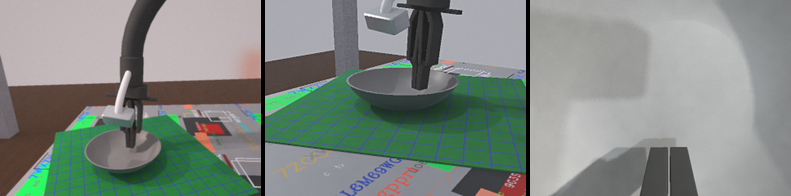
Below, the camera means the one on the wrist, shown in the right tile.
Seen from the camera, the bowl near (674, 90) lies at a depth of 12.2 cm.
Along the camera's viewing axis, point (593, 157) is 12.7 cm out.
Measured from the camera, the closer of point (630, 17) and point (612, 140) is point (630, 17).
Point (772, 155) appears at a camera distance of 12.7 cm.
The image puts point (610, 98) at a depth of 12.2 cm.
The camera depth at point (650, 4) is 10.7 cm.
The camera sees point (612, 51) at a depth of 11.4 cm.
